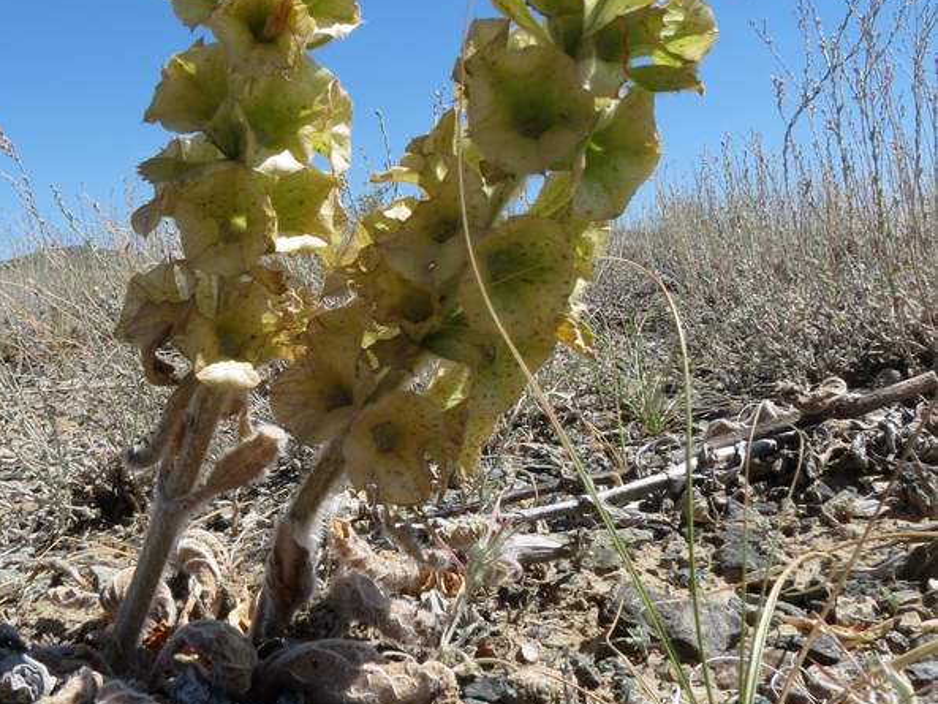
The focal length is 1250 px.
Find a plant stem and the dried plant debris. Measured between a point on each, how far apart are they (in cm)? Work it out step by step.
Plant stem: at (165, 516), depth ≈ 38.3 cm
Dried plant debris: at (356, 679), depth ≈ 38.4 cm
Difference in the image plane ≈ 7.7 cm
Depth difference = 38.4 − 38.3 = 0.1 cm
Total distance = √(difference in the image plane² + depth difference²) = √(7.7² + 0.1²) = 7.7 cm
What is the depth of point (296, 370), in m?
0.35
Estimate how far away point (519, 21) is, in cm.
32.9
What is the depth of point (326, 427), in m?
0.35
